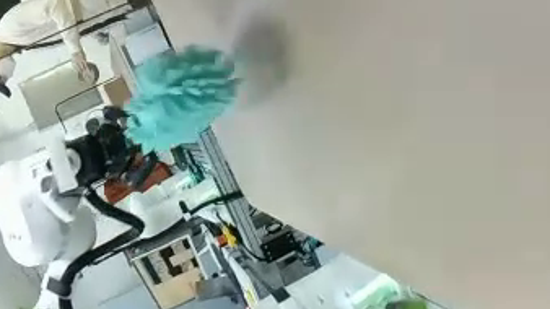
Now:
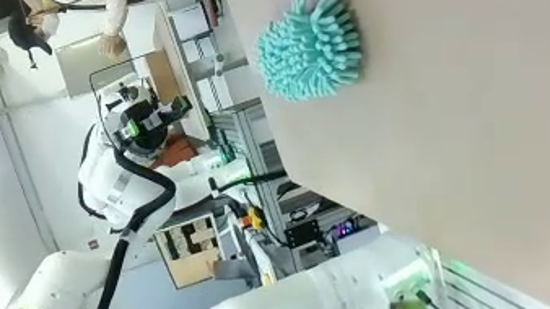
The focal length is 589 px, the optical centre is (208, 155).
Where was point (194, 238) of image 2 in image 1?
[173, 260]
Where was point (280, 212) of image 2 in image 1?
[254, 227]
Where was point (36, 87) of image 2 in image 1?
[4, 123]
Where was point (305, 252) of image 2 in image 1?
[284, 264]
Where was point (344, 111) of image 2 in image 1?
[283, 139]
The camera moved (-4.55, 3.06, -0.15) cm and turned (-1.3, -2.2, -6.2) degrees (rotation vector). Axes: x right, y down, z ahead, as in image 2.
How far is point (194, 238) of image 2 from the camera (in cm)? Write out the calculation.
In image 1: (173, 260)
Lens distortion: small
Without the rotation = (173, 260) rotated by (1.3, 2.2, 6.2) degrees = (185, 243)
Disparity in x = 185 - 194 = -9 px, too small to triangulate
Depth by eye ≈ 362.4 cm
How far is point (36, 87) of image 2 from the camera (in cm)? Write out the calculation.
In image 1: (4, 123)
Lens distortion: too large to triangulate
Depth by eye ≈ 551.6 cm
